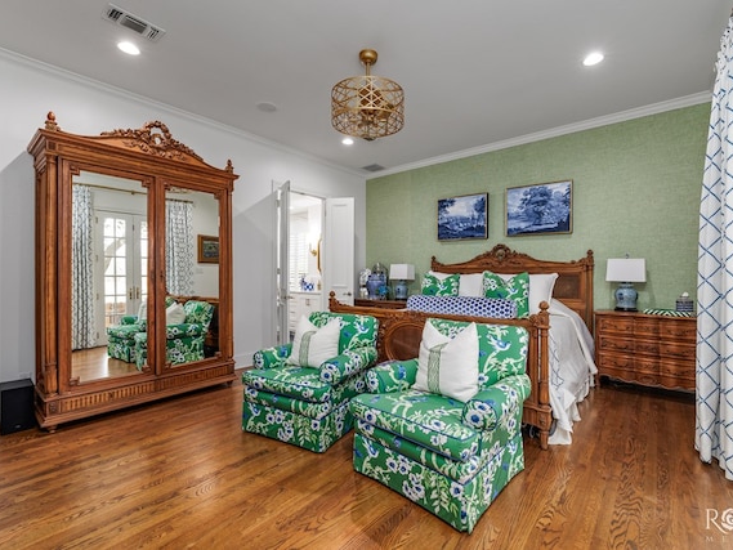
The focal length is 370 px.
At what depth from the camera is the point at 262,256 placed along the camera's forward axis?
4644 millimetres

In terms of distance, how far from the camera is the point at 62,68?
3.13 m

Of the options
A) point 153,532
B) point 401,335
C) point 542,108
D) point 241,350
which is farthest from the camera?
point 241,350

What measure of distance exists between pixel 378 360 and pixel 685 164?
11.3 ft

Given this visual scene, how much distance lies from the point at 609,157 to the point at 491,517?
3754 mm

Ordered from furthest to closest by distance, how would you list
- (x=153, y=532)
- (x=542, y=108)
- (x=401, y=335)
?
(x=542, y=108) > (x=401, y=335) > (x=153, y=532)

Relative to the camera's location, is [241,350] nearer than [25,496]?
No

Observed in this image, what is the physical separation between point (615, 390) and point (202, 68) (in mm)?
4751

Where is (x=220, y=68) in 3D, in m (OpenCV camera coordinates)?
(-1.18, -1.68, 3.06)

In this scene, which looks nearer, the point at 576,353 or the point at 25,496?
the point at 25,496

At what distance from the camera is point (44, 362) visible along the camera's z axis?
9.18 ft

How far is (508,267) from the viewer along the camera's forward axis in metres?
4.50

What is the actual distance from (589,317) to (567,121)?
2.14m

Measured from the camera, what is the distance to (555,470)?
86.1 inches

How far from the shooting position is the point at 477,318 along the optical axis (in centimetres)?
266

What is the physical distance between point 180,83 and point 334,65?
1406 millimetres

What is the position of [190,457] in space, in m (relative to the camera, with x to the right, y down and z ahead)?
(-1.12, 1.17, 2.41)

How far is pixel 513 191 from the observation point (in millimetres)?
4507

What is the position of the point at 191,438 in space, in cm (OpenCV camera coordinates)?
(-125, 117, 269)

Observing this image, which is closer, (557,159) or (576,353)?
(576,353)

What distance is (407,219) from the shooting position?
5.58 meters

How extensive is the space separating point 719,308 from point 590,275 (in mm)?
1822

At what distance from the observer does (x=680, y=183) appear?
11.3ft
